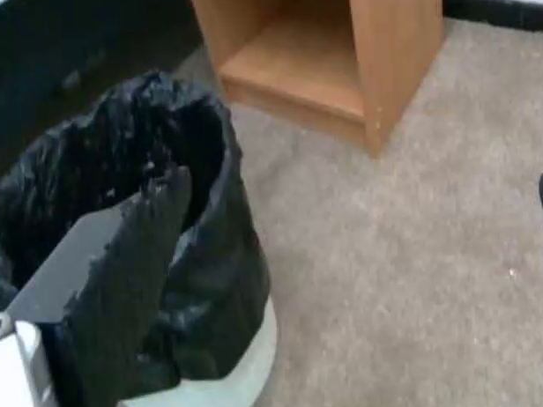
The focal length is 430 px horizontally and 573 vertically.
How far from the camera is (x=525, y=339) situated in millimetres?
516

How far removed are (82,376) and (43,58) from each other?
842 mm

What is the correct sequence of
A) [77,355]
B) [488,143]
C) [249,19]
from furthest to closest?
[249,19] > [488,143] > [77,355]

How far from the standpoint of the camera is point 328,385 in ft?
1.875

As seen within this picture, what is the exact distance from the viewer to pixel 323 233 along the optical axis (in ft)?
2.345

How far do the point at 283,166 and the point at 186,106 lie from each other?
1.083ft

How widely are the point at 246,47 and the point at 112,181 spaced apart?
1.597 ft

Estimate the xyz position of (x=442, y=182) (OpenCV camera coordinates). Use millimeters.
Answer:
(291, -26, 696)

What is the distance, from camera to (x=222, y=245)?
43.7cm

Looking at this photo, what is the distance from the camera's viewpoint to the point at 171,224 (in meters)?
0.119

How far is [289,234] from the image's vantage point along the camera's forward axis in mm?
737

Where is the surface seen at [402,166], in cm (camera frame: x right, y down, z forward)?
(23.5, -5.1, 74.6)

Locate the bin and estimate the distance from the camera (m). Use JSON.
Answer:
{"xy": [208, 385], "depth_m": 0.519}

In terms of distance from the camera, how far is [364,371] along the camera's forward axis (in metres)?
0.565

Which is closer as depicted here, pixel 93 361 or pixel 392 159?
pixel 93 361

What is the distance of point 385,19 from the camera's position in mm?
697

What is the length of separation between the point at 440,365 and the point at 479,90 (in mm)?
455

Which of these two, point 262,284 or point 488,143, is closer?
point 262,284
